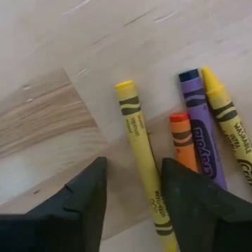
camera depth of the point at (224, 48):
4 inches
distance camera to the yellow crayon at (140, 150):
4 inches
the point at (236, 159) depth estimate:
4 inches
camera range to the point at (218, 146):
4 inches
measured distance the point at (218, 146) to the point at (171, 59):
2 inches
the point at (149, 55) distance from viewpoint:
4 inches
